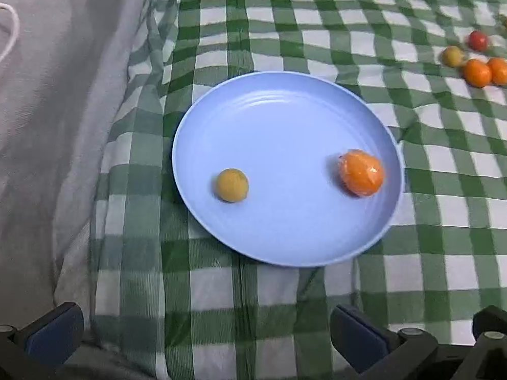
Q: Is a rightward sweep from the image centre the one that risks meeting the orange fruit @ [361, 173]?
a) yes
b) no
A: a
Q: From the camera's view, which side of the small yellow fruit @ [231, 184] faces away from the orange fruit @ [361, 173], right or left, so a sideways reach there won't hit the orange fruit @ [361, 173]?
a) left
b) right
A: a
